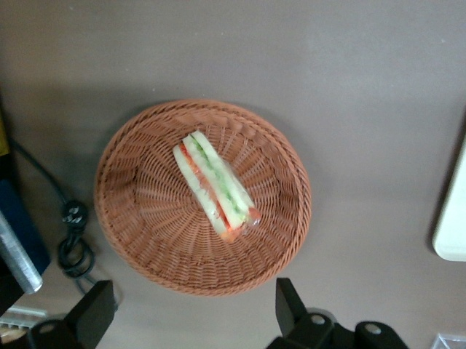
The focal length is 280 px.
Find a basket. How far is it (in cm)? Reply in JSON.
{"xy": [138, 211], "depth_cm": 43.9}
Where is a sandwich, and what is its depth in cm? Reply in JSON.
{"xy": [215, 185], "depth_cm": 32.8}
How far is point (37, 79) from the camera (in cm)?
38.7
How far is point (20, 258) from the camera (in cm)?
37.7
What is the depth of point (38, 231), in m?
0.474
